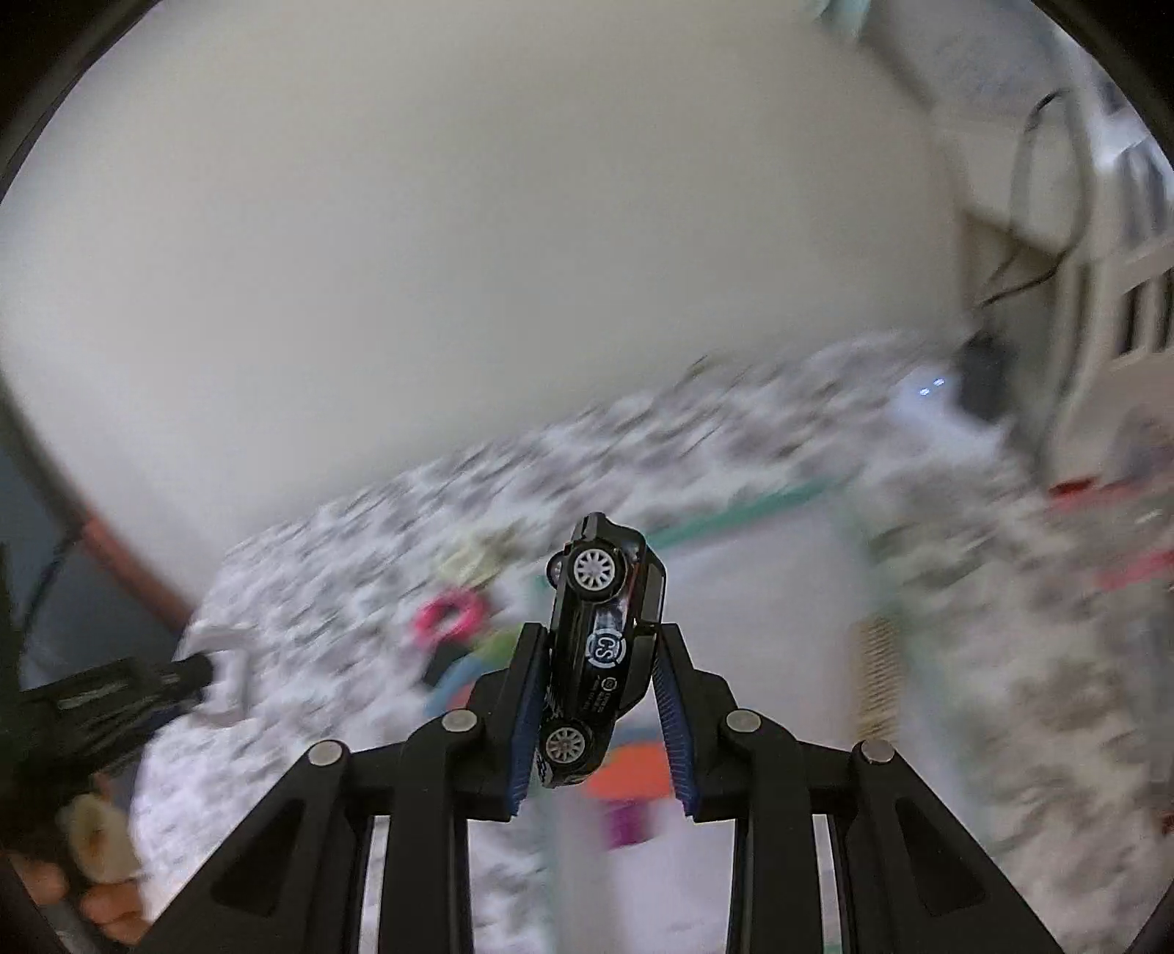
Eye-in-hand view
Prompt: Width across the black toy car, please.
A: 7.6cm B: 1.5cm C: 4.4cm D: 2.5cm
Response: D

Prompt: Which is nearer in depth, the pink toy seen at <458, 614> or the black toy car?
A: the pink toy B: the black toy car
Response: B

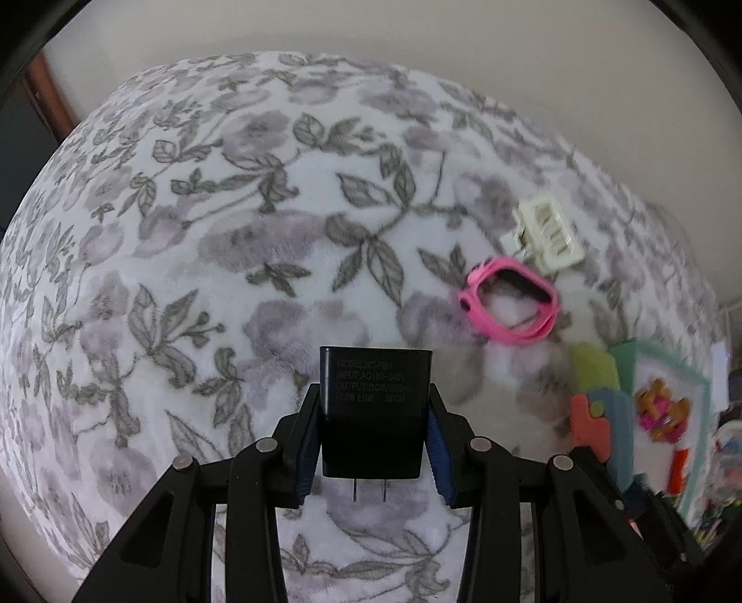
Prompt: Width across the black plug-in charger, please.
A: 3.9cm B: 7.3cm C: 13.6cm
Response: A

